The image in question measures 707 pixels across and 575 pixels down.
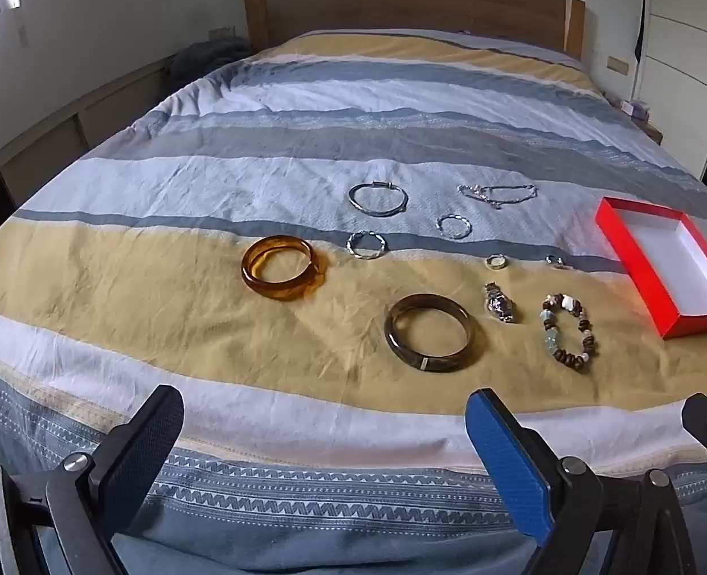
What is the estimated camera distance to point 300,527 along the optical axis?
0.156 metres

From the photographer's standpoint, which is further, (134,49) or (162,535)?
(134,49)

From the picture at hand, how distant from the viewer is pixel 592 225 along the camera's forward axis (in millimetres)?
390

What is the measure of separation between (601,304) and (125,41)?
1.960 metres

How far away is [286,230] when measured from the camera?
37.4cm

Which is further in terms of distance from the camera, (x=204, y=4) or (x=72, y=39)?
(x=204, y=4)

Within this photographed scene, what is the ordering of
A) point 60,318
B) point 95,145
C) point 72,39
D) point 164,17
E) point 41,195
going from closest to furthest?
point 60,318
point 41,195
point 72,39
point 95,145
point 164,17

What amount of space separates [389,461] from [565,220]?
0.371 m

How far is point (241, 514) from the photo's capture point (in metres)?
0.161

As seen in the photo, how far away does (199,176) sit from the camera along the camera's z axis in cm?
47.2

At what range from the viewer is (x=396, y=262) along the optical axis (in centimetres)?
33.7

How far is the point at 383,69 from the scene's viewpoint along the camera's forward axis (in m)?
1.020

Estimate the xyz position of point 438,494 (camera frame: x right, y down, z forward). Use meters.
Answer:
(0.049, 0.114, 0.167)

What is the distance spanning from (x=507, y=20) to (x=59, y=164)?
7.256 feet

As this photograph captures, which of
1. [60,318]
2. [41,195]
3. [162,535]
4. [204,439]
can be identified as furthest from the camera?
[41,195]

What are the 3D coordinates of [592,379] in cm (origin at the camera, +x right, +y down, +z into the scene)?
(20.3, 7.6, 23.8)

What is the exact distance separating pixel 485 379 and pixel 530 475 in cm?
18.5

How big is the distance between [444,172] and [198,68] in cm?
165.3

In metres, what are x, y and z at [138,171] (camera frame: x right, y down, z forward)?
(-0.363, -0.201, 0.494)

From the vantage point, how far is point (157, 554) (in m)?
0.143

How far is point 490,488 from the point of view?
168mm

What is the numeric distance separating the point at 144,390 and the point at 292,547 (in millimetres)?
162

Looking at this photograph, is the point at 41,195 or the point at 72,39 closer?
the point at 41,195
